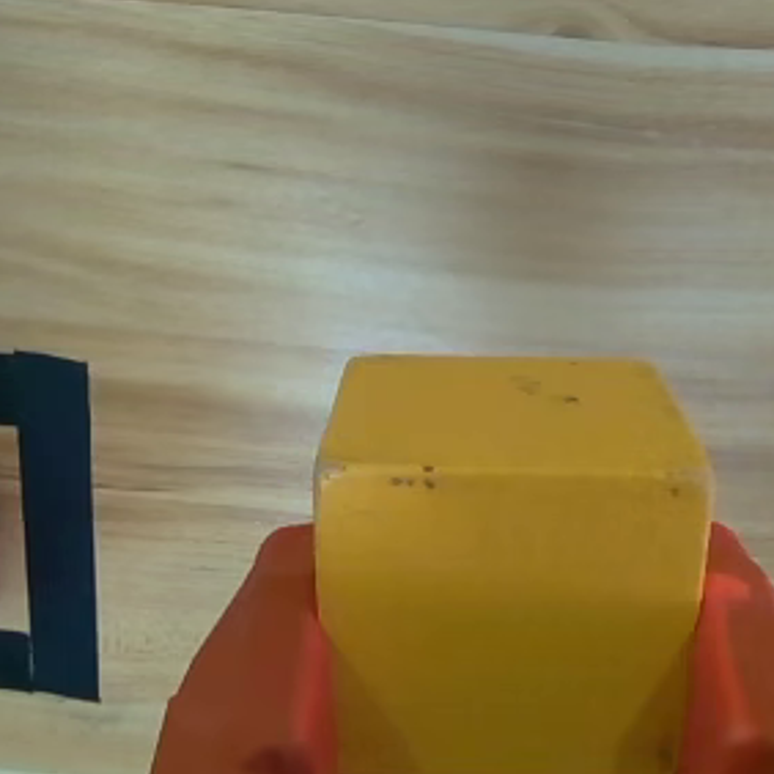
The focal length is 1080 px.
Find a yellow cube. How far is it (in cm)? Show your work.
Pixel: (511, 506)
Edge pixels: (317, 569), (701, 569)
Size in the image = 701 − 317 = 384 px
True size ≈ 4.1 cm
Distance = focal length × true size ÷ size in the image = 1080 × 4.1 ÷ 384 = 11.5 cm
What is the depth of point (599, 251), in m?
0.26
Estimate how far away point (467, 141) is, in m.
0.26
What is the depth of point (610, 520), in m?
0.11
